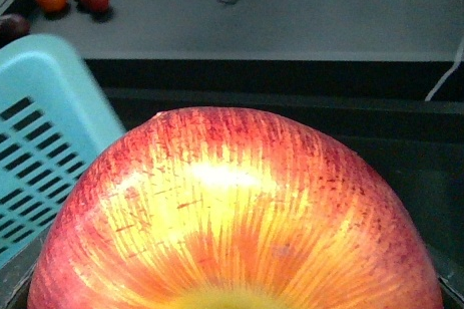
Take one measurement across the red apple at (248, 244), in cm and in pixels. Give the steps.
True size ≈ 6.4 cm
Opposite edges: (45, 244), (424, 244)
Size in the image = 424 - 45 = 379 px
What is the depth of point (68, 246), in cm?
6.4
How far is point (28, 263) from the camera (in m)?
0.08
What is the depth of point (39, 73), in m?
0.27
